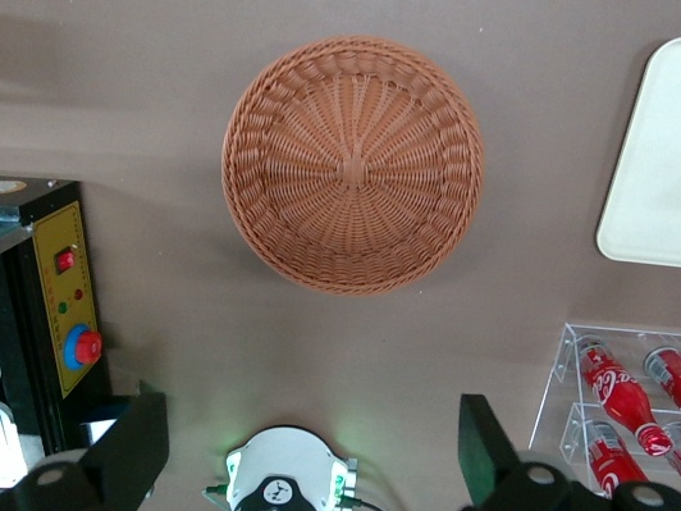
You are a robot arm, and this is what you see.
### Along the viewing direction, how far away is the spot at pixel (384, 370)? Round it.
It's roughly 71 centimetres from the lens.

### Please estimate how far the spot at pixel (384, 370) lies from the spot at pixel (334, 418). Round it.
Just about 11 centimetres.

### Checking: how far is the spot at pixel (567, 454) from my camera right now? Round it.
Approximately 73 centimetres.

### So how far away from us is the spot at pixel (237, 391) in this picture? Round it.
Its depth is about 74 centimetres.

